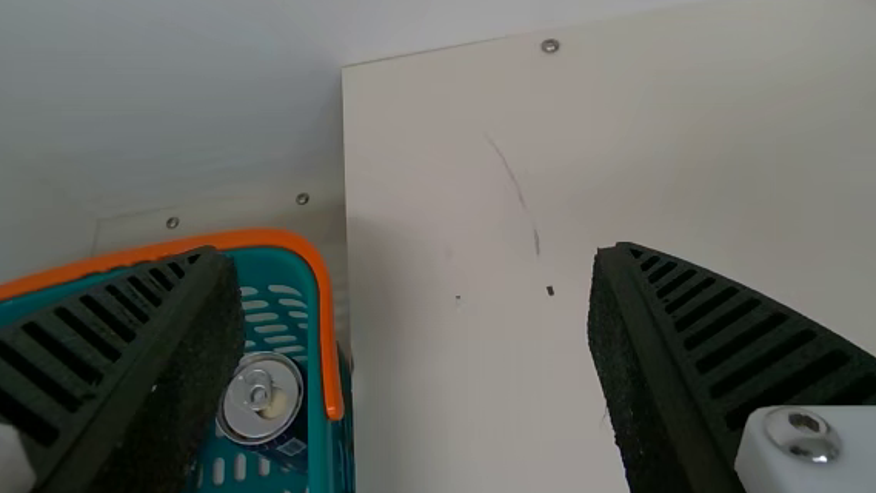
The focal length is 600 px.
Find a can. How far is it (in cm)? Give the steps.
Location: (262, 416)
Endpoints: (262, 352), (262, 455)
Size in pixels = 455 - 352 = 103 px
Real size ≈ 5.8 cm
Depth = focal length * real size / size in pixels = 600 * 5.8 / 103 = 33.8 cm
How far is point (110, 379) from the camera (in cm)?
7.9
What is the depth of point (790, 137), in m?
0.406
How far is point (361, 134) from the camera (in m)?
0.455
